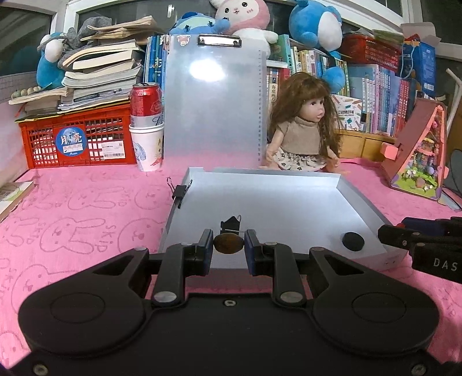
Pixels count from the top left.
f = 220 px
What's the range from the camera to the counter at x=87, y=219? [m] The camera is 0.271 m from the counter at x=87, y=219.
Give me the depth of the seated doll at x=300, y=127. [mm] Its depth is about 454 mm.
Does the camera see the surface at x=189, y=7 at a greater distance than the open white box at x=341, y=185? yep
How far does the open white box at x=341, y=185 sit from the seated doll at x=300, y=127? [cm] Estimated: 15.7 cm.
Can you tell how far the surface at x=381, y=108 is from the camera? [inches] 21.9 in, roughly.
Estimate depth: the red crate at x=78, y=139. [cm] About 43.3 cm from the camera.
